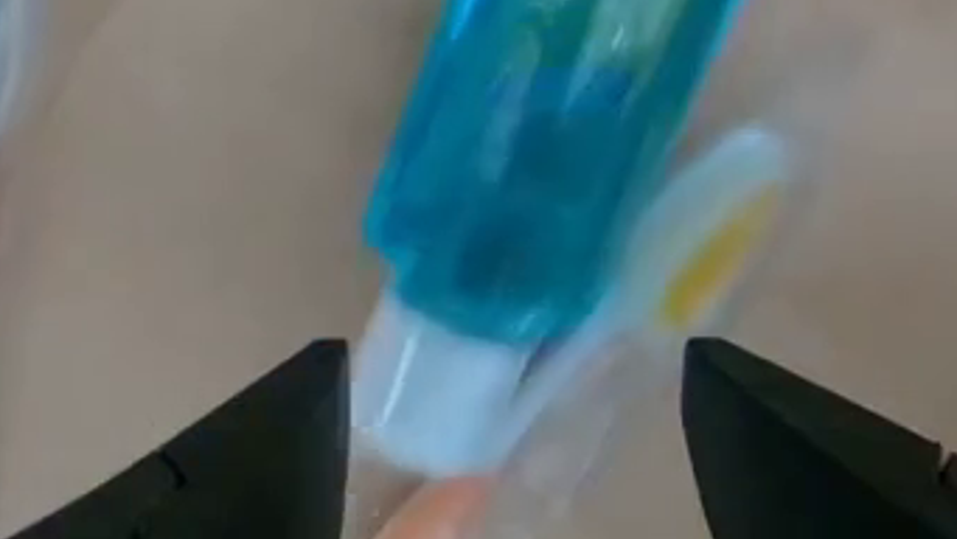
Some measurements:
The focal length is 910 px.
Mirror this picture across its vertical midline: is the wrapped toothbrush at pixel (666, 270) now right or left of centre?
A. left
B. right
A
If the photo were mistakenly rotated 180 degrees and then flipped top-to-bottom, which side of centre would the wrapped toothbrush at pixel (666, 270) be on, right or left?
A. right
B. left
B
